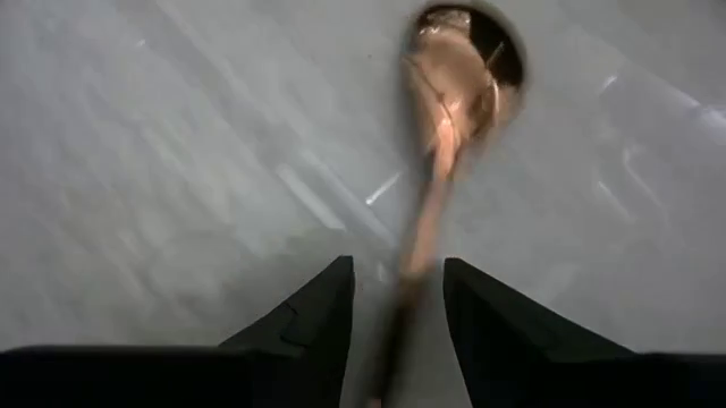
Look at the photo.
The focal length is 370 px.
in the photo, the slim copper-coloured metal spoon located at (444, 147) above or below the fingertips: above
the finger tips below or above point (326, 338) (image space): above
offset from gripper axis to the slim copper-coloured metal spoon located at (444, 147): 14 millimeters right; 33 millimeters up
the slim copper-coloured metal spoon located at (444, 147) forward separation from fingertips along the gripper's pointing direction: 16 millimeters
